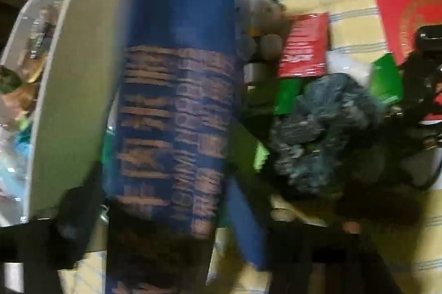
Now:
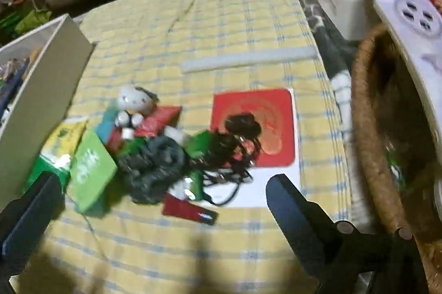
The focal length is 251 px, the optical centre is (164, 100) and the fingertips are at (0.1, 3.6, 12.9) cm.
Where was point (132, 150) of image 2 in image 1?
[282, 107]
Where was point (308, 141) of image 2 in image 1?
out of view
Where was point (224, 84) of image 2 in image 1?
out of view
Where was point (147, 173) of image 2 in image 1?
[315, 149]
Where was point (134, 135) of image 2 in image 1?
[273, 75]
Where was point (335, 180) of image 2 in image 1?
out of view
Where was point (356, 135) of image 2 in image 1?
out of view
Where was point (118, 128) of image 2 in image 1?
[239, 67]
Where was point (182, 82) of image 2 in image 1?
out of view
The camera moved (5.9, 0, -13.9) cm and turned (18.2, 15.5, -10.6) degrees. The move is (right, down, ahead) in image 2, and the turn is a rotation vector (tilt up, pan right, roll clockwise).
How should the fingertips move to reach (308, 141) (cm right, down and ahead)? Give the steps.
Same point in image 1: out of view, so can't triangulate
Depth by eye: about 23.0 cm
Right of the camera: about 15.2 cm
Down from the camera: about 4.3 cm
Offset = (right, down, depth) - fingertips = (15.2, 4.3, 23.0) - (0.1, 3.6, 12.9) = (15.1, 0.7, 10.1) cm
Between the fingers? no
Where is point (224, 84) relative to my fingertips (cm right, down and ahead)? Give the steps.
Same point in image 1: out of view, so can't triangulate
Depth by eye: about 32.4 cm
Right of the camera: about 8.0 cm
Down from the camera: about -2.1 cm
Offset = (right, down, depth) - fingertips = (8.0, -2.1, 32.4) - (0.1, 3.6, 12.9) = (7.9, -5.7, 19.5) cm
Between the fingers? no
